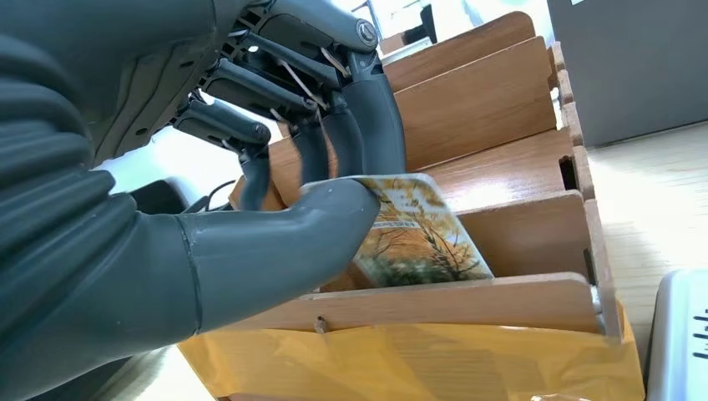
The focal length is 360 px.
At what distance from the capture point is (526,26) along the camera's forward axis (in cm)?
21.8

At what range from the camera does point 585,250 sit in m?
0.125
